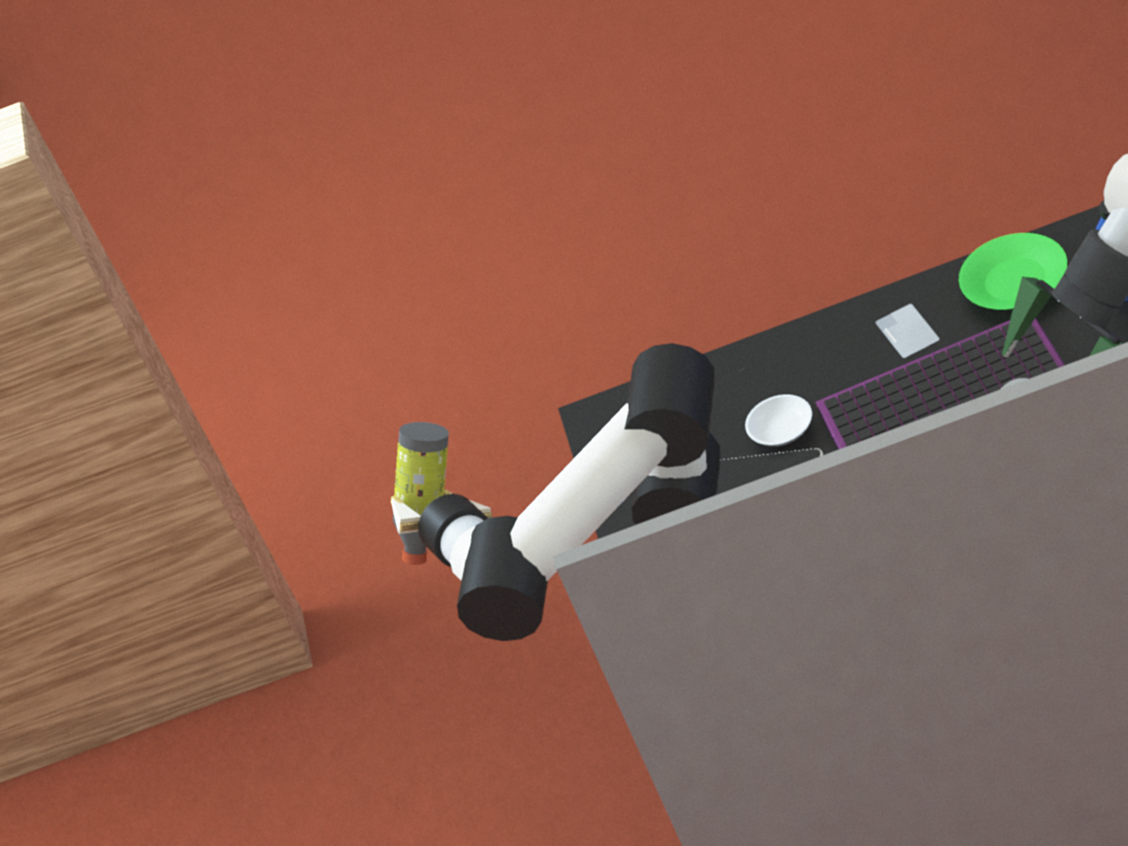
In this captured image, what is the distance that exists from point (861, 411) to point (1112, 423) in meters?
0.722

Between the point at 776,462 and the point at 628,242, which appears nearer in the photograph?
the point at 776,462

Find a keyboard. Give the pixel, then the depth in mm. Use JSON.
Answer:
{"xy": [936, 383], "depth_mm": 3819}

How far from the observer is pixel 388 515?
16.189ft

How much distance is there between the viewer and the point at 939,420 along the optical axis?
10.147 feet

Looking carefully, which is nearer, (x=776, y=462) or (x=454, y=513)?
(x=454, y=513)

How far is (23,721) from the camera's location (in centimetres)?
469.0

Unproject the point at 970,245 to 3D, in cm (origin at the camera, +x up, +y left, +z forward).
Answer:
(29.3, -67.2, 496.7)

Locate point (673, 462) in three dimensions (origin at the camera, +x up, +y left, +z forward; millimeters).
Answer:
(-45, -128, 3504)

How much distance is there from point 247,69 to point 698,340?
4.576 ft

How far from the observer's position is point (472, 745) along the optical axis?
452.7 cm

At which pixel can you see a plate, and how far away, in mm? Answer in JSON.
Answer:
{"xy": [1006, 267], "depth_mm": 3949}

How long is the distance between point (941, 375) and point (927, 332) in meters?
0.104

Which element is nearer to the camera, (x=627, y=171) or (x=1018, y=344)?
(x=1018, y=344)

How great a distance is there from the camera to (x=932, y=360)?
12.634 ft

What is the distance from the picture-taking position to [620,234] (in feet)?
17.243

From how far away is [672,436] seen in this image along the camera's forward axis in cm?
347.4

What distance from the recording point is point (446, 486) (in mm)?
4941

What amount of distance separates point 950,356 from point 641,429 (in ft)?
1.839
